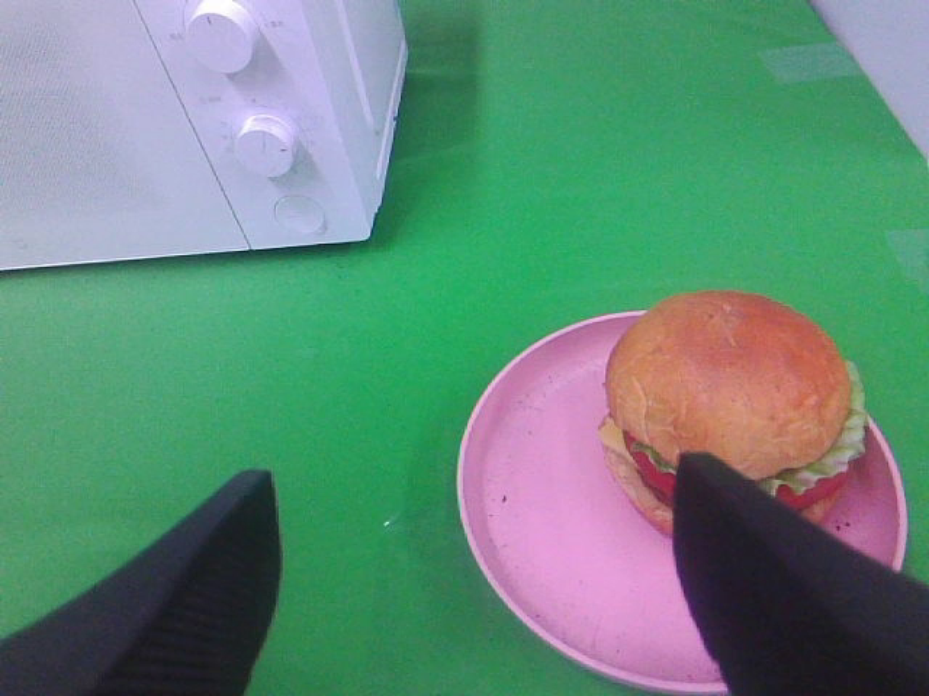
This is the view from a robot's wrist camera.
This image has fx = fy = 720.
- What distance along the pointing axis separates the jaws from the pink plate seen at (537, 508)?
- About 8.7 inches
- What distance along the pointing axis separates the jaws from the burger seen at (725, 392)?
- About 6.5 inches
- Is the tool tip left of the pink plate seen at (537, 508)?
- Yes
